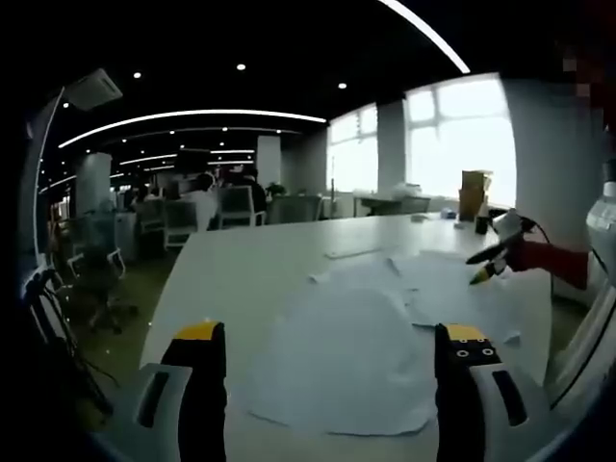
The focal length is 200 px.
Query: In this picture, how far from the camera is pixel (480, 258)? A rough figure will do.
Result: 41 centimeters.
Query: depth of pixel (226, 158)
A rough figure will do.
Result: 556 centimeters.
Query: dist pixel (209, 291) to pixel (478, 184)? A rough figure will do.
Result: 189 centimeters.
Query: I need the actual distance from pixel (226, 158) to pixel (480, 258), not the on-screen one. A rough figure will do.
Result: 668 centimeters.
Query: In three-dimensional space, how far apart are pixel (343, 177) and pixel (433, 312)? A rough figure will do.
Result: 434 centimeters.
